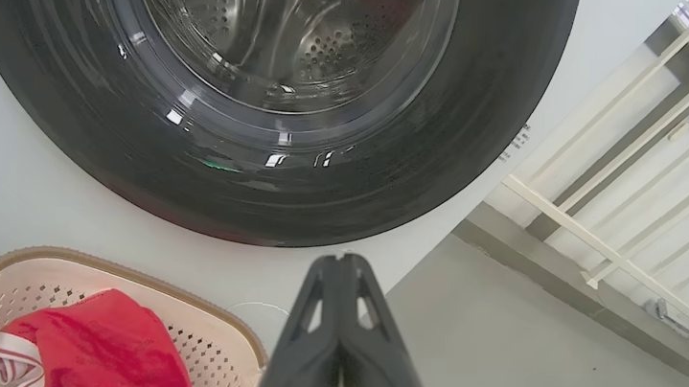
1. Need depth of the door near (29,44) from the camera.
380 mm
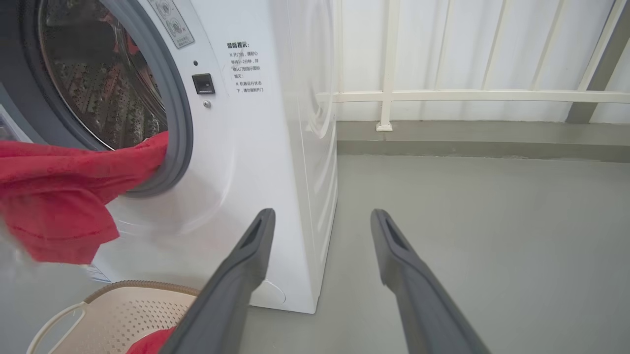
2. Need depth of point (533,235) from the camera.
638 mm
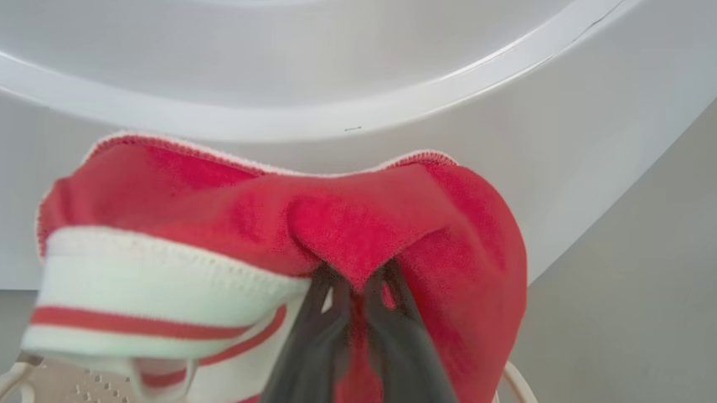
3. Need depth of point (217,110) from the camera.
246 mm
